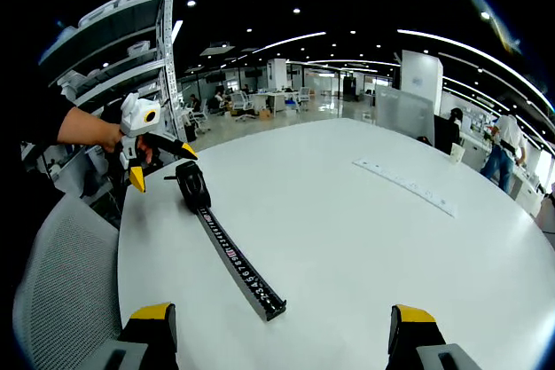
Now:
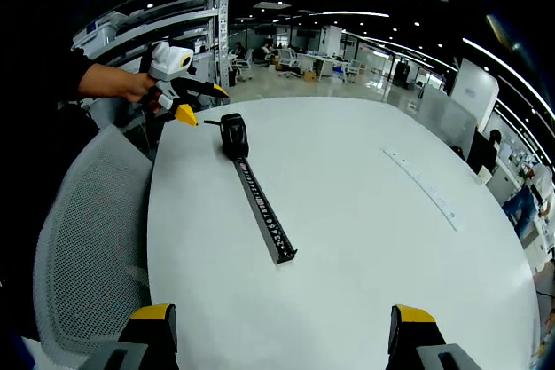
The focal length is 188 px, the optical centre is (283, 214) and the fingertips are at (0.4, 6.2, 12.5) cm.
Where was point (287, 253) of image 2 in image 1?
[276, 306]
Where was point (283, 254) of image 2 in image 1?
[270, 309]
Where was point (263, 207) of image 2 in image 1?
[236, 258]
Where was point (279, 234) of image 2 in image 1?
[261, 286]
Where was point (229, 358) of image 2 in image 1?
out of view
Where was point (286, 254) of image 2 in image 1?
[275, 308]
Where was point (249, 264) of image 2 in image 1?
[234, 327]
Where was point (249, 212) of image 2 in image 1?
[222, 267]
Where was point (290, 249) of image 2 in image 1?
[278, 301]
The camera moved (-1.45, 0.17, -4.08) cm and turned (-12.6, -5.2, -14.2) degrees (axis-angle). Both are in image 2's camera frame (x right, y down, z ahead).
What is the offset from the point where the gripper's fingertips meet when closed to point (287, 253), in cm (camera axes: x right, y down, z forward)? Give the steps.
Same point in image 1: (276, 306)
Lens distortion: too large to triangulate
Estimated depth ≈ 23.7 cm
Right of the camera = (x - centre x) × depth / focal length = (287 - 283) × 23.7 / 188 = 0.5 cm
Down from the camera = (y - centre y) × depth / focal length = (253 - 214) × 23.7 / 188 = 4.9 cm
Offset = (right, down, depth) - fingertips = (0.5, 4.9, 23.7) - (0.4, 6.2, 12.5) = (0.1, -1.3, 11.2) cm
If I closed now, would that point be between the fingertips? no
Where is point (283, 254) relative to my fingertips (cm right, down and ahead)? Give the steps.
Same point in image 1: (270, 309)
Lens distortion: too large to triangulate
Estimated depth ≈ 23.5 cm
Right of the camera = (x - centre x) × depth / focal length = (283 - 283) × 23.5 / 188 = 0.0 cm
Down from the camera = (y - centre y) × depth / focal length = (254 - 214) × 23.5 / 188 = 5.0 cm
Offset = (right, down, depth) - fingertips = (0.0, 5.0, 23.5) - (0.4, 6.2, 12.5) = (-0.4, -1.2, 11.0) cm
If I closed now, would that point be between the fingertips? no
